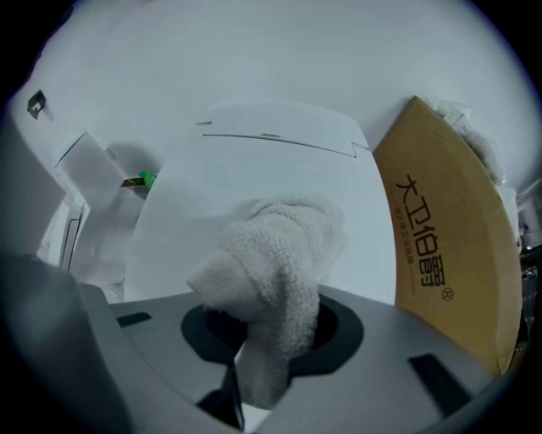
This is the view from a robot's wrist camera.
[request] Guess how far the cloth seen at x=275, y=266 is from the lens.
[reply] 2.7 inches
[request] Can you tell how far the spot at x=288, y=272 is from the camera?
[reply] 2.6 inches
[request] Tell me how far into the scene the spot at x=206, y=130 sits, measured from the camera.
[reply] 8.2 inches
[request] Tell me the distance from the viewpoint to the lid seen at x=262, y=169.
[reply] 7.0 inches
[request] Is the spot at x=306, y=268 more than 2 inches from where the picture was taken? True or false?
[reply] true
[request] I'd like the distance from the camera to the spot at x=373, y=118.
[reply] 12.7 inches
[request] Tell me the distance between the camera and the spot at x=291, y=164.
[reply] 7.3 inches
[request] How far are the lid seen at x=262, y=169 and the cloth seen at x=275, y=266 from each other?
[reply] 5.8 inches
